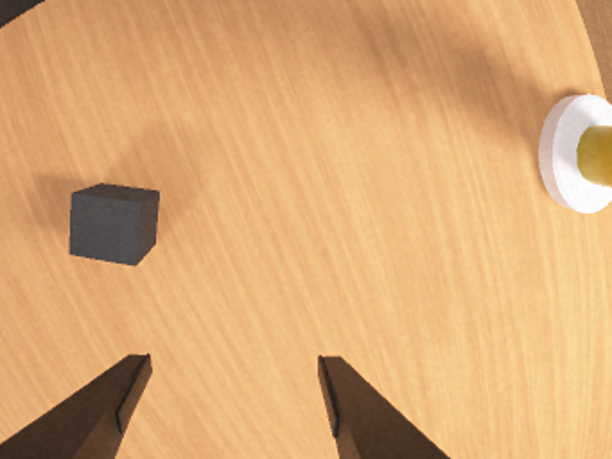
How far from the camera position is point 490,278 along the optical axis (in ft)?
0.951

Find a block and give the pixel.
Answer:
(113,223)

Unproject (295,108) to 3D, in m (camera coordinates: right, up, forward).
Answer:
(-0.006, 0.074, 0.246)

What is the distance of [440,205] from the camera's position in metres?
0.272

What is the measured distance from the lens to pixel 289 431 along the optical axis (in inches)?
11.82

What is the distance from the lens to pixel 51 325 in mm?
259

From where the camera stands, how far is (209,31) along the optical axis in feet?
0.750

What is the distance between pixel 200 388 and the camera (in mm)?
283

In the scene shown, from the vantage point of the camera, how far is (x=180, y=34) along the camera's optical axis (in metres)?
0.227

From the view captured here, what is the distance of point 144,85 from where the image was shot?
23.1cm
